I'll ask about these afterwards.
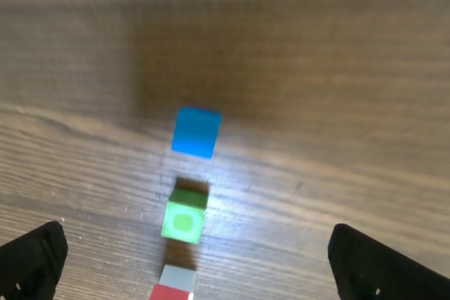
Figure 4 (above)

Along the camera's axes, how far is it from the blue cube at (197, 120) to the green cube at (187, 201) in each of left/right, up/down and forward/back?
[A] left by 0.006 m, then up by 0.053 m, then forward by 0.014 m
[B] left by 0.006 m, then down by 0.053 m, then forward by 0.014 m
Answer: B
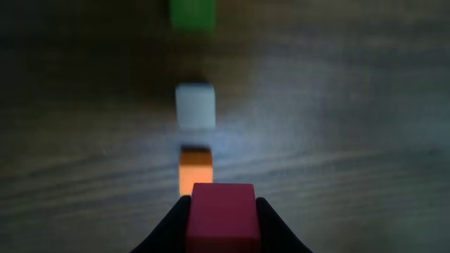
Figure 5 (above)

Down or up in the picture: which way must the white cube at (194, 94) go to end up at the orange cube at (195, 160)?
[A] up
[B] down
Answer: B
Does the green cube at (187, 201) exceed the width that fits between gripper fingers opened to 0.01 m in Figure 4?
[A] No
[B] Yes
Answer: B
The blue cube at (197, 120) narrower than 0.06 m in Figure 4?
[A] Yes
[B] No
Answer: A
